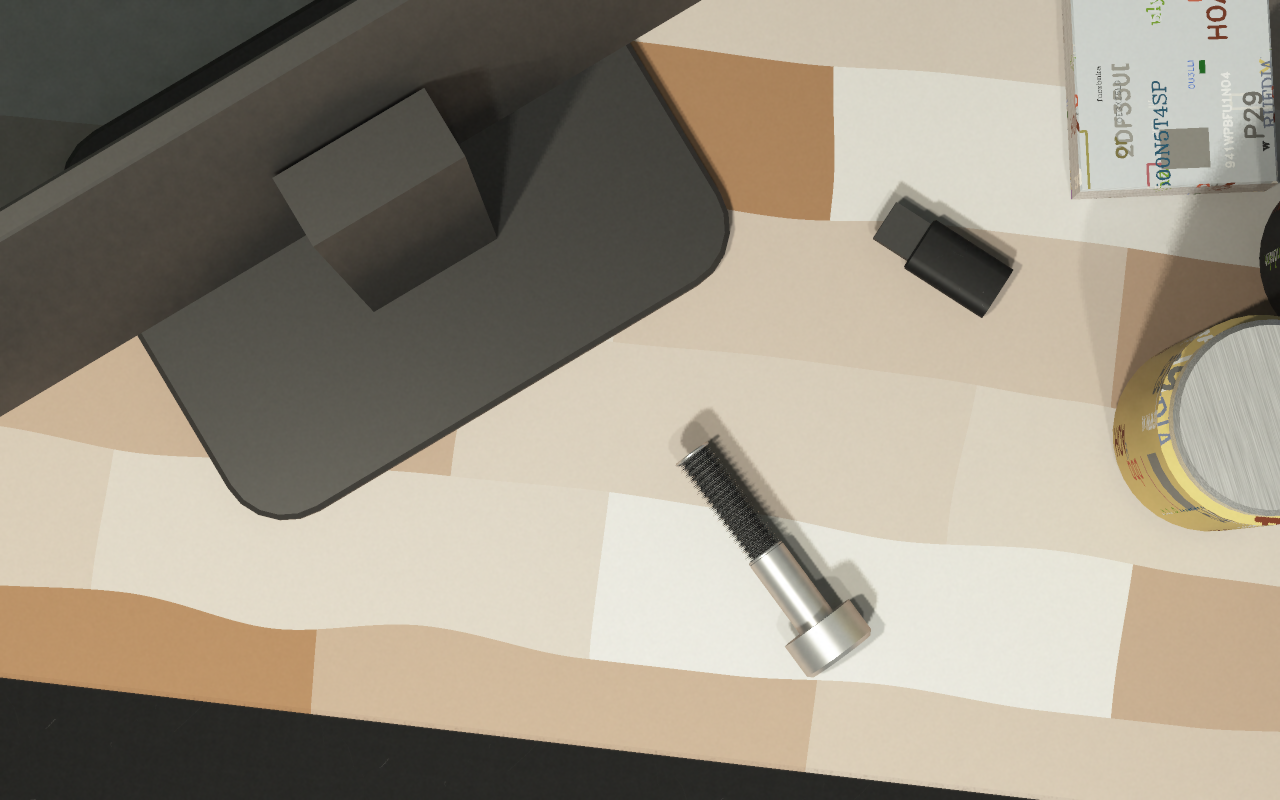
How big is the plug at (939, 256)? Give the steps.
True size ≈ 5.1 cm
Edge pixels: (884, 221), (997, 293)
Apparent size = √((997 − 884)² + (293 − 221)²) = 134 px
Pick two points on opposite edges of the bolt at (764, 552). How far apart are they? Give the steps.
True size ≈ 9.6 cm
Edge pixels: (691, 453), (842, 657)
Apparent size = √((842 − 691)² + (657 − 453)²) = 254 px
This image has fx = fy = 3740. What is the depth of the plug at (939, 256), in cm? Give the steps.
Depth = focal length × true size / apparent size = 3740 × 5.1 / 134 = 142.3 cm
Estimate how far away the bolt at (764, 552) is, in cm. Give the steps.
Depth = focal length × true size / apparent size = 3740 × 9.6 / 254 = 141.4 cm
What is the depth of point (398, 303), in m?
1.433
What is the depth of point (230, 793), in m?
2.174
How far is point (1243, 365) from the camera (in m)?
1.293
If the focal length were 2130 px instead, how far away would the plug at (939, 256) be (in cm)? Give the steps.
Depth = focal length × true size / apparent size = 2130 × 5.1 / 134 = 81.1 cm
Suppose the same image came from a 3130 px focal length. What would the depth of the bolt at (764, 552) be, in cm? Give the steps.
Depth = focal length × true size / apparent size = 3130 × 9.6 / 254 = 118.3 cm
